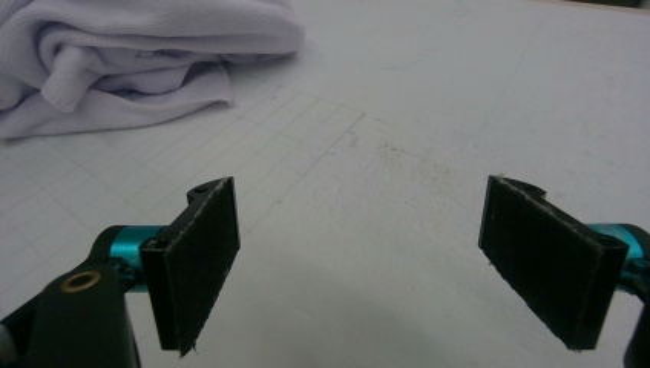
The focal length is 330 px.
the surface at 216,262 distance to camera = 8.6 cm
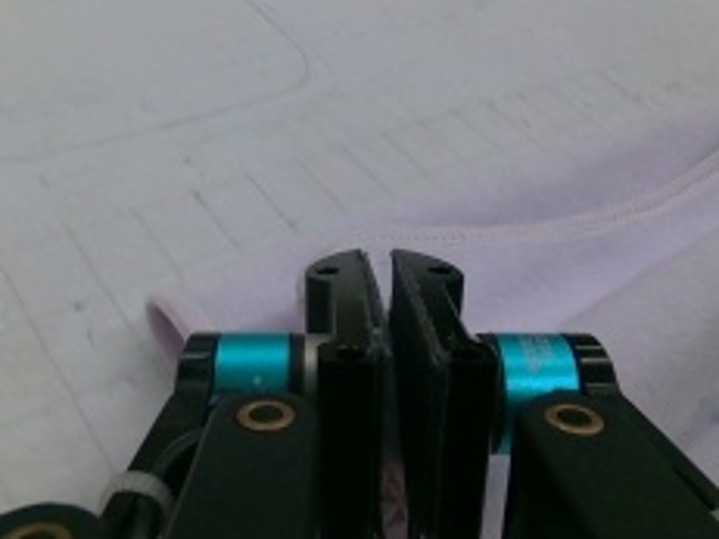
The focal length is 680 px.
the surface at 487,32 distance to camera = 32.8 cm
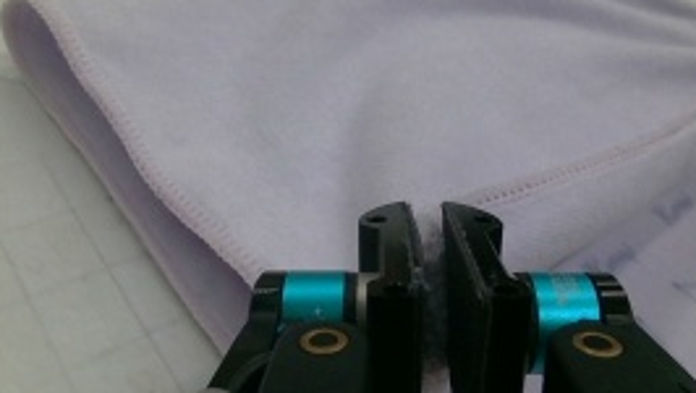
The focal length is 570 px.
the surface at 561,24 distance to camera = 29.7 cm
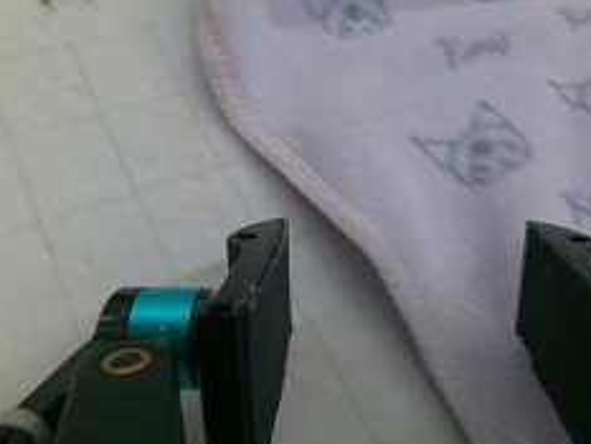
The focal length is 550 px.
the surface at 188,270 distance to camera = 11.4 cm
